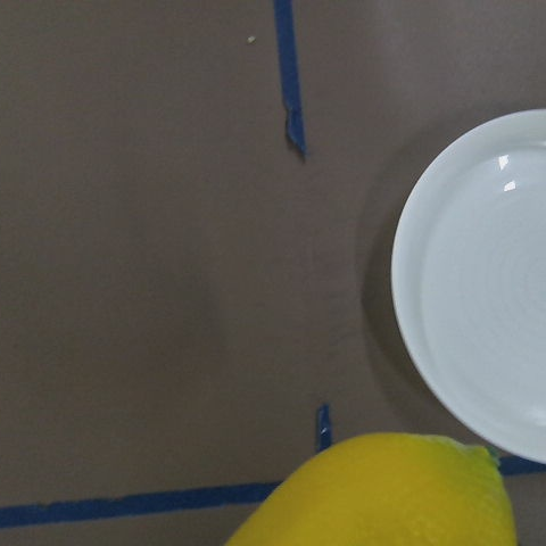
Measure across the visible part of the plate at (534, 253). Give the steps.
Real size ≈ 17.9 cm
Edge pixels: (532, 110), (532, 460)
Size in the image = 460 - 110 = 350 px
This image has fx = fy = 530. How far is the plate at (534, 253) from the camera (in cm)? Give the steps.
Distance = focal length * real size / size in the image = 530 * 17.9 / 350 = 27.1 cm
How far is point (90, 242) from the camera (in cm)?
26.9
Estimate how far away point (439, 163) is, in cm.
27.1
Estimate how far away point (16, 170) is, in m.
0.269
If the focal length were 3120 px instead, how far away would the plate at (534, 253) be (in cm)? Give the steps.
Distance = focal length * real size / size in the image = 3120 * 17.9 / 350 = 159.6 cm
